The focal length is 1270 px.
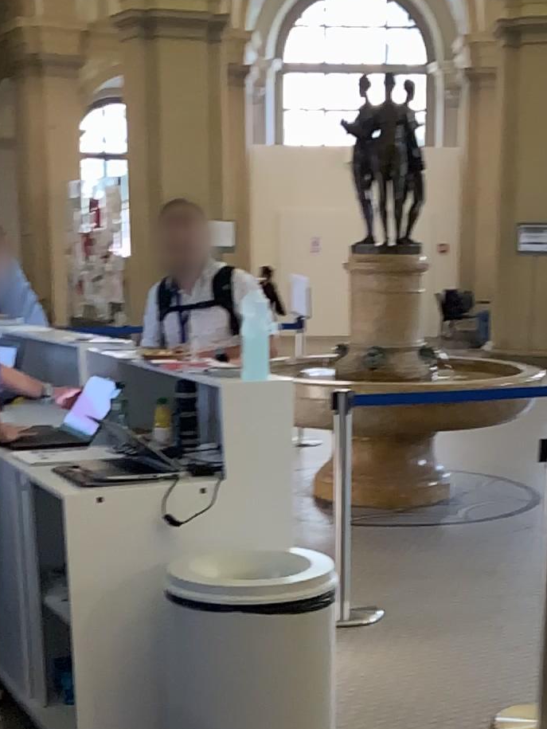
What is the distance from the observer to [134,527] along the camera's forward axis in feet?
11.4

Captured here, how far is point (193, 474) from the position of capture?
365 centimetres

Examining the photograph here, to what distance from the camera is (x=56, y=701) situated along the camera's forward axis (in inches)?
147

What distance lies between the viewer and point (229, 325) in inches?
192
